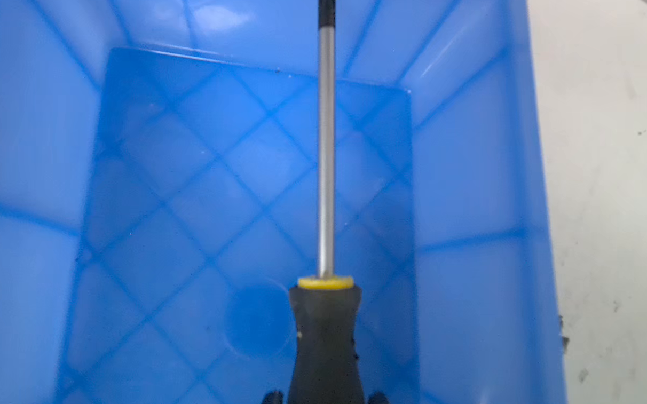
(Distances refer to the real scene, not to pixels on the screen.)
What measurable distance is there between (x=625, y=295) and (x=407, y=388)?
0.374ft

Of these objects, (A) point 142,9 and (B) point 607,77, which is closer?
(A) point 142,9

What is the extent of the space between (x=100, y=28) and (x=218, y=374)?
0.361ft

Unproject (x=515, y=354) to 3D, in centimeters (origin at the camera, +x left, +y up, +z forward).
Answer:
(-4.8, -3.6, 9.0)

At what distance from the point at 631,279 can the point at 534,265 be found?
119 mm

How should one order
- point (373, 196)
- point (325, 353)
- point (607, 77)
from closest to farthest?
point (325, 353), point (373, 196), point (607, 77)

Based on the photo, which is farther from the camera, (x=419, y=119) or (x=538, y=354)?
(x=419, y=119)

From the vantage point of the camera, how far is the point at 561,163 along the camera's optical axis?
0.552 feet

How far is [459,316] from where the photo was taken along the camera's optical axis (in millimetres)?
112

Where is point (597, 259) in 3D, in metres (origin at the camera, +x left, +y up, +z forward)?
(-0.124, -0.024, 0.162)

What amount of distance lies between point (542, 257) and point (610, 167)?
0.125 m

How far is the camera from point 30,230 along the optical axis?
9.0cm

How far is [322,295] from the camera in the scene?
86 mm

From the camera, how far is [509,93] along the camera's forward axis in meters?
0.099

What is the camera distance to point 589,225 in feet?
0.541

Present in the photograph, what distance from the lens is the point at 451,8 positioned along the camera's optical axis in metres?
0.110

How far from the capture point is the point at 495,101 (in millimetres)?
103

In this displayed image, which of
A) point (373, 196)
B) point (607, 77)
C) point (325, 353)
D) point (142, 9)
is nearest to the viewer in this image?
point (325, 353)

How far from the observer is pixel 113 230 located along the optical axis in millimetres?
117

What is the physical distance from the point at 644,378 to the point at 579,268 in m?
0.052

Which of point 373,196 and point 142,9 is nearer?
point 142,9

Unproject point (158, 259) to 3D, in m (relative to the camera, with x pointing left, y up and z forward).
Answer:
(0.054, -0.018, 0.119)

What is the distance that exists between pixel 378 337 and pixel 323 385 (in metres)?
0.055
